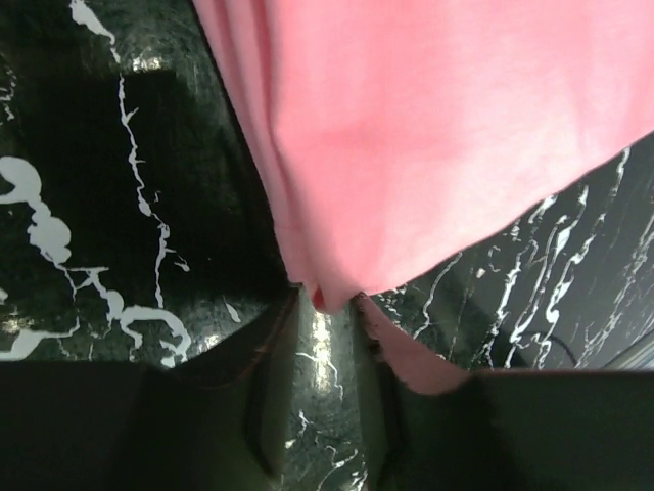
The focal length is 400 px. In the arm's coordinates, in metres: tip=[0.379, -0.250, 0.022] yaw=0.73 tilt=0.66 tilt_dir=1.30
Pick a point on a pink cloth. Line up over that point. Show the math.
Pink cloth: pixel (407, 125)
Where the gripper would land: (323, 300)
Offset right in the picture ≈ 0.019 m
Offset up in the picture ≈ 0.065 m
Picture right, in the arm's axes = (cos(yaw), sin(yaw)) = (cos(0.73), sin(0.73)) = (0.745, 0.667)
Picture up, in the arm's axes = (-sin(yaw), cos(yaw)) = (-0.667, 0.745)
Move = offset right × picture right + offset up × picture up = 0.019 × (0.745, 0.667) + 0.065 × (-0.667, 0.745) = (-0.029, 0.061) m
New position = tip + move = (0.379, -0.250) + (-0.029, 0.061) = (0.350, -0.189) m
Length of the move = √((-0.029)² + 0.061²) = 0.068 m
Lined up before moving (within 0.02 m)? 0.068 ≥ 0.02, so no
